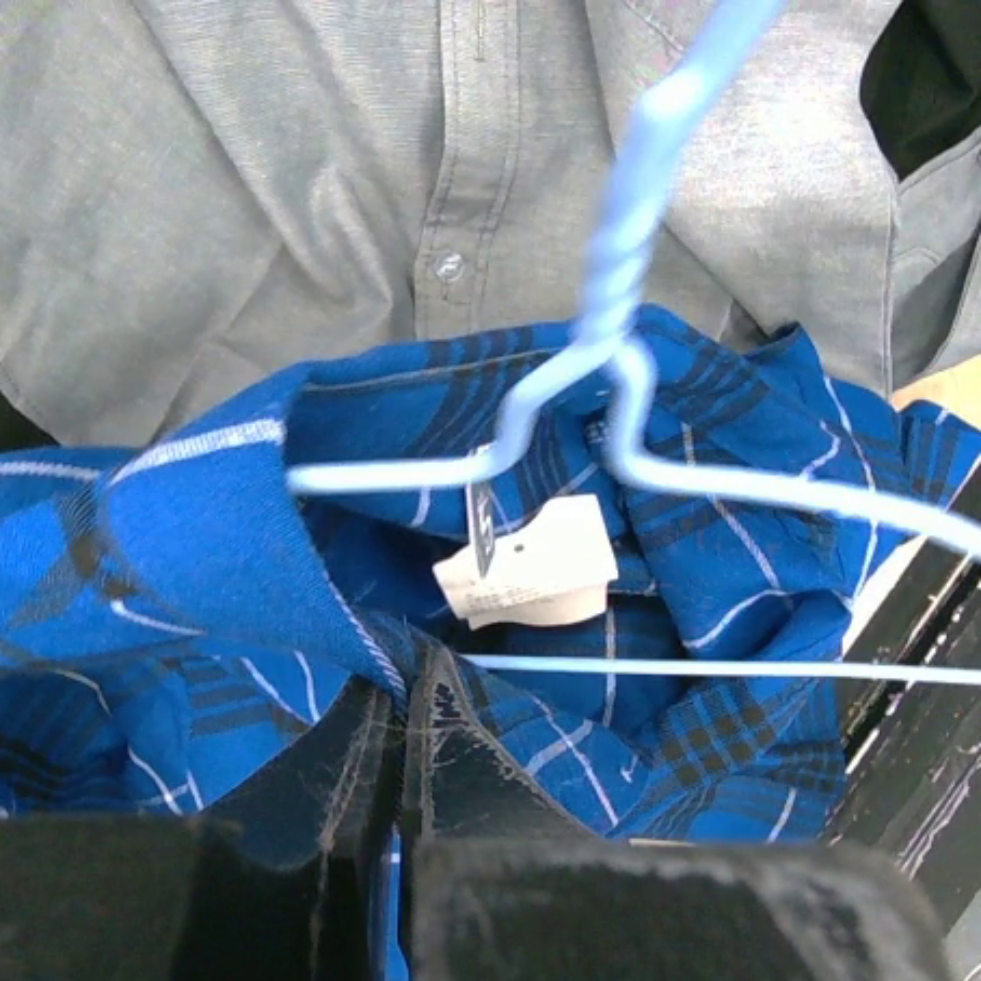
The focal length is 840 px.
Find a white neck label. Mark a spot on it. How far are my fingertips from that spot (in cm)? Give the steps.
Where the fingertips would meet: pixel (409, 667), depth ≈ 14.8 cm
White neck label: pixel (528, 569), depth ≈ 23.5 cm
Ahead = object depth − fingertip depth = 23.5 − 14.8 = 8.7 cm
Right of the fingertips ≈ 2.8 cm
Down from the fingertips ≈ -1.3 cm
Total distance = √(ahead² + right² + down²) = √(8.7² + 2.8² + (-1.3)²) = 9.2 cm
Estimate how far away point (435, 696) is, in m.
0.116
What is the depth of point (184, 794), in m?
0.325
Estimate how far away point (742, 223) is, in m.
0.305
